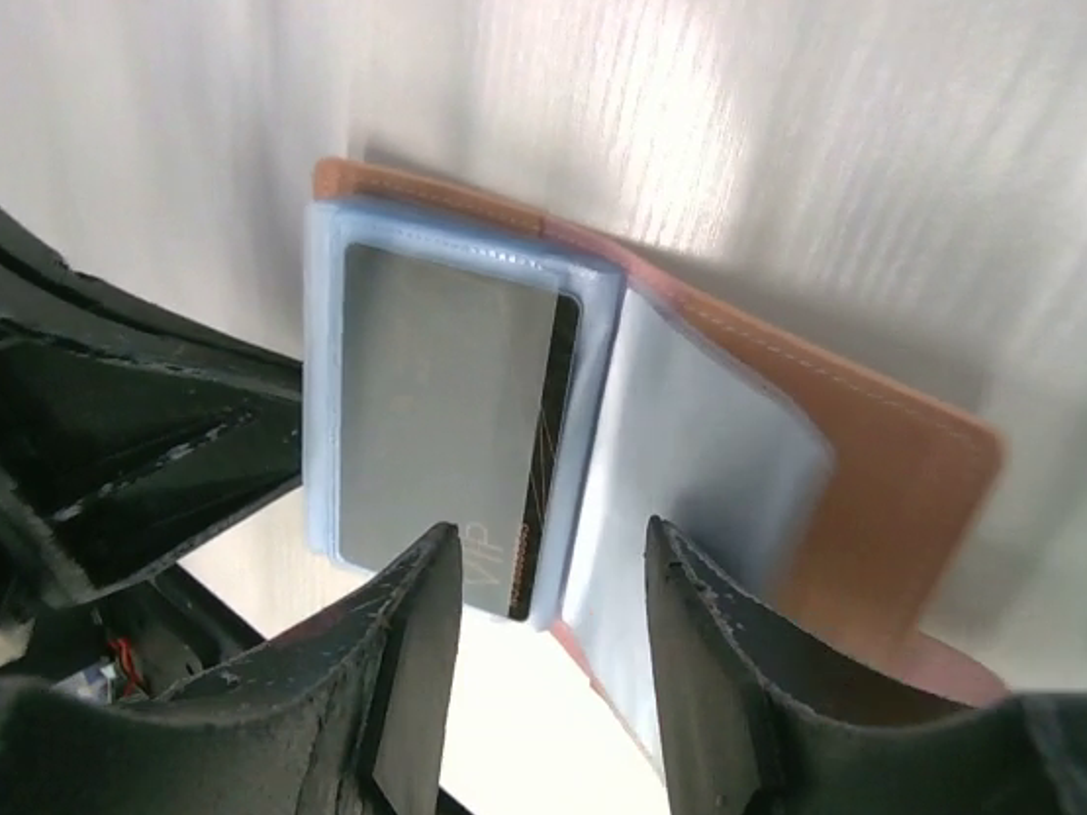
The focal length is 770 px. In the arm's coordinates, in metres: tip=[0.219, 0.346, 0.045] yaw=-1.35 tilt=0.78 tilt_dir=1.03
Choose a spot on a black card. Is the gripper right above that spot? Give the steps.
Black card: pixel (547, 437)
Where the gripper would land: (615, 497)
Gap right in the picture ≈ -0.015 m
Gap up in the picture ≈ 0.011 m
Picture right, in the arm's axes = (cos(yaw), sin(yaw)) = (cos(-1.35), sin(-1.35)) = (0.219, -0.976)
Picture up, in the arm's axes = (-sin(yaw), cos(yaw)) = (0.976, 0.219)
Move = gap right * picture right + gap up * picture up = -0.015 * (0.219, -0.976) + 0.011 * (0.976, 0.219) = (0.007, 0.017) m
New position = tip + move = (0.219, 0.346) + (0.007, 0.017) = (0.226, 0.363) m
Distance to move = sqrt(0.007^2 + 0.017^2) = 0.018 m
Lined up (within 0.02 m)? 0.018 < 0.02, so yes
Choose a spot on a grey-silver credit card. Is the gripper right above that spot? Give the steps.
Grey-silver credit card: pixel (427, 418)
Where the gripper would land: (615, 497)
Gap right in the picture ≈ -0.045 m
Gap up in the picture ≈ 0.011 m
Picture right, in the arm's axes = (cos(yaw), sin(yaw)) = (cos(-1.35), sin(-1.35)) = (0.219, -0.976)
Picture up, in the arm's axes = (-sin(yaw), cos(yaw)) = (0.976, 0.219)
Move = gap right * picture right + gap up * picture up = -0.045 * (0.219, -0.976) + 0.011 * (0.976, 0.219) = (0.001, 0.046) m
New position = tip + move = (0.219, 0.346) + (0.001, 0.046) = (0.220, 0.392) m
Distance to move = sqrt(0.001^2 + 0.046^2) = 0.046 m
Lined up (within 0.02 m)? 0.046 >= 0.02, so no
